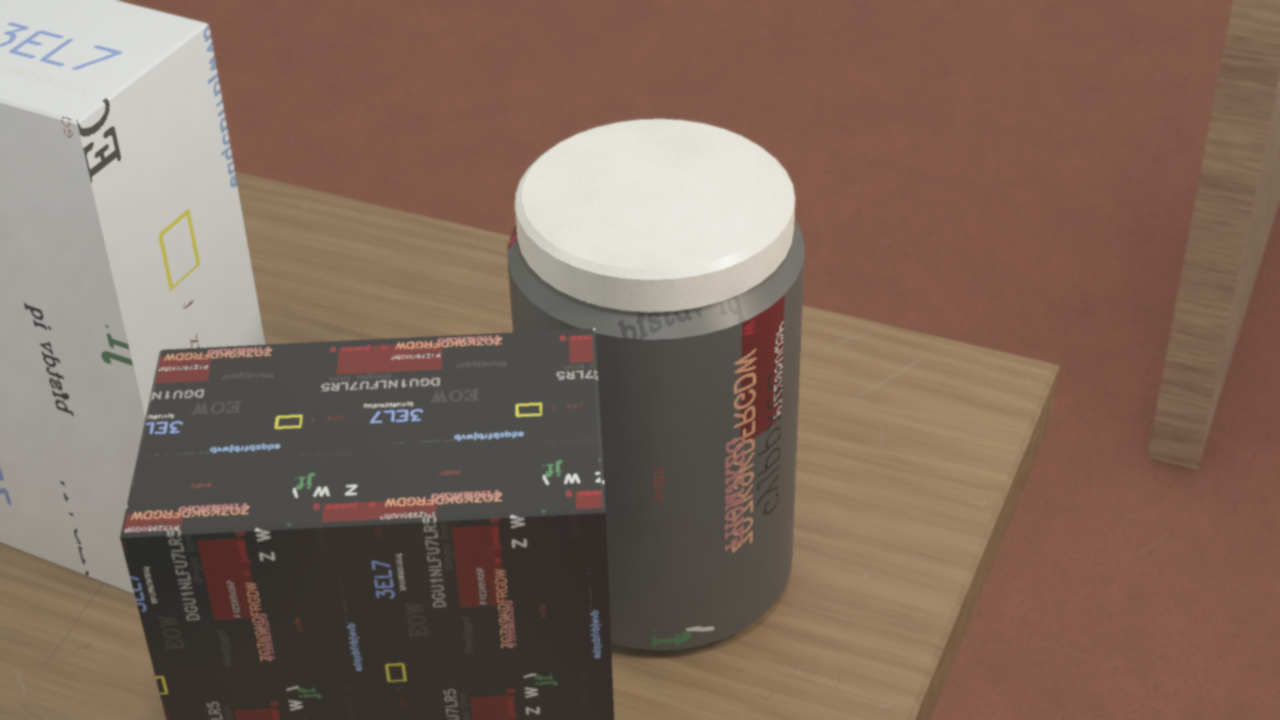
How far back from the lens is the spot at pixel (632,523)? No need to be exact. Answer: 0.60 metres
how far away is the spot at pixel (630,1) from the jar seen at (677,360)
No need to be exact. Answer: 1.74 metres
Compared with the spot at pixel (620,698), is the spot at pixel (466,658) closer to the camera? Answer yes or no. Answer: Yes
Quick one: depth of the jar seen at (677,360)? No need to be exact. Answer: 0.56 metres
